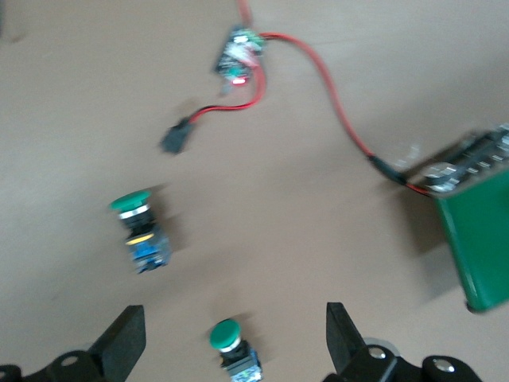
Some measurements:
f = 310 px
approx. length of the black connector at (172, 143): 0.038 meters.
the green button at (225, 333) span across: 0.038 meters.
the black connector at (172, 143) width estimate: 0.019 meters.
